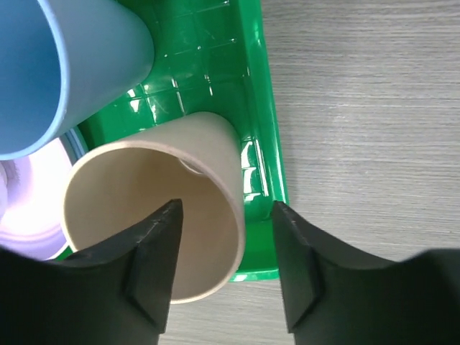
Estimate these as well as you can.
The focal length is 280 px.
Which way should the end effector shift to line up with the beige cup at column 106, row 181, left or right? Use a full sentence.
To line up with the beige cup at column 106, row 181, the gripper must shift left.

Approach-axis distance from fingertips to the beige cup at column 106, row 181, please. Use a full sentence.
To be level with the beige cup at column 106, row 181, the gripper must still advance 1.0cm.

